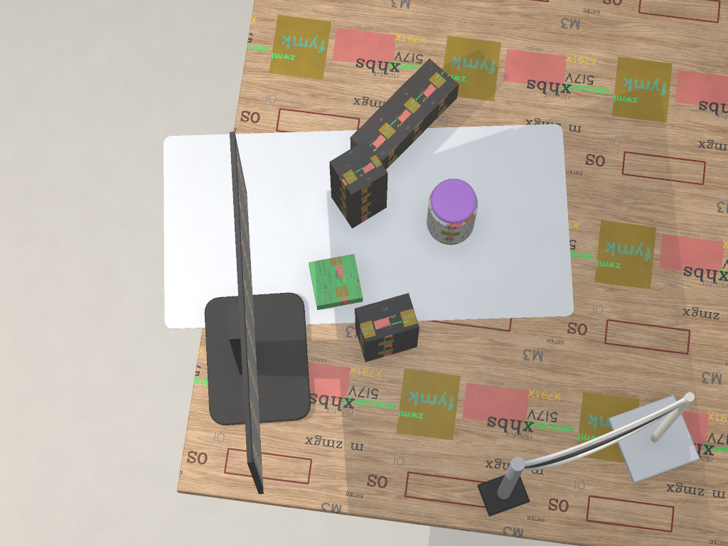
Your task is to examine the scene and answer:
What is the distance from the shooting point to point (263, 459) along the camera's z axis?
3203mm

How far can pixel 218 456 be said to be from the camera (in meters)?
3.204

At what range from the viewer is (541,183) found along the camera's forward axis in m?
3.324

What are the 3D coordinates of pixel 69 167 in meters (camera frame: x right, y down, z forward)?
(-0.618, -0.221, 4.026)

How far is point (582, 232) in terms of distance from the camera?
330.3 centimetres

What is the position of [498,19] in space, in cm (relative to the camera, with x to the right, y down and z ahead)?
(23.7, -44.9, 340.3)

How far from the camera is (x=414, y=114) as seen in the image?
129.17 inches

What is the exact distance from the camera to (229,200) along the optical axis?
331.7 centimetres

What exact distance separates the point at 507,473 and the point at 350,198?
525mm

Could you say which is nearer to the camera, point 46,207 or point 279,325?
point 279,325

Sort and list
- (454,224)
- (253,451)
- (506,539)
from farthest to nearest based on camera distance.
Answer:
(506,539), (454,224), (253,451)

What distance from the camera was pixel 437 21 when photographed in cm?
340.2

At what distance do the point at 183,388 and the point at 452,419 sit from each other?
33.77 inches

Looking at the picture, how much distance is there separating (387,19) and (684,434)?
2.935ft

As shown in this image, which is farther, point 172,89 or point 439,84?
point 172,89

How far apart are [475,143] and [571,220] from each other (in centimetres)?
21.4

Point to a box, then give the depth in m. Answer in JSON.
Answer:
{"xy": [407, 113], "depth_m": 3.282}

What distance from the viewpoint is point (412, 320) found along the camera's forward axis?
310.9 cm
